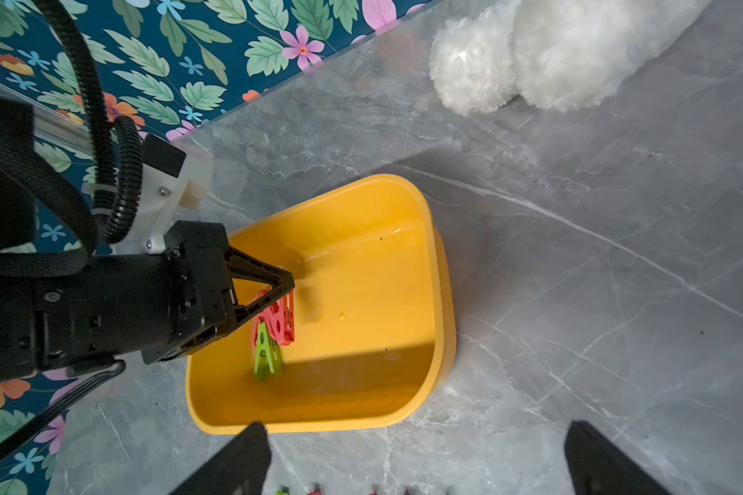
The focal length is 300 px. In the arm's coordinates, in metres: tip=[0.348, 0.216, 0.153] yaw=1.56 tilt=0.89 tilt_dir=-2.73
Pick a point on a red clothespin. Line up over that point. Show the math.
Red clothespin: pixel (283, 316)
Going straight down, the gripper lands at: (499, 404)
Error right in the picture ≈ -0.199 m
Error up in the picture ≈ 0.068 m
Picture right, in the arm's axes = (cos(yaw), sin(yaw)) = (cos(1.56), sin(1.56)) = (0.011, 1.000)
Picture up, in the arm's axes = (-sin(yaw), cos(yaw)) = (-1.000, 0.011)
Move = error right · picture right + error up · picture up = -0.199 · (0.011, 1.000) + 0.068 · (-1.000, 0.011) = (-0.070, -0.198) m
Goal = tip + move = (0.348, 0.216) + (-0.070, -0.198) = (0.278, 0.018) m
Length of the move = √((-0.070)² + (-0.198)²) = 0.210 m
Lined up already (within 0.02 m)? 0.210 ≥ 0.02, so no
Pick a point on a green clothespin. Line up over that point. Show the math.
Green clothespin: pixel (267, 355)
Going straight down, the gripper lands at: (499, 404)
Error right in the picture ≈ -0.214 m
Error up in the picture ≈ 0.034 m
Picture right, in the arm's axes = (cos(yaw), sin(yaw)) = (cos(1.56), sin(1.56)) = (0.011, 1.000)
Picture up, in the arm's axes = (-sin(yaw), cos(yaw)) = (-1.000, 0.011)
Move = error right · picture right + error up · picture up = -0.214 · (0.011, 1.000) + 0.034 · (-1.000, 0.011) = (-0.036, -0.214) m
Goal = tip + move = (0.348, 0.216) + (-0.036, -0.214) = (0.312, 0.002) m
Length of the move = √((-0.036)² + (-0.214)²) = 0.217 m
Lined up already (within 0.02 m)? 0.217 ≥ 0.02, so no
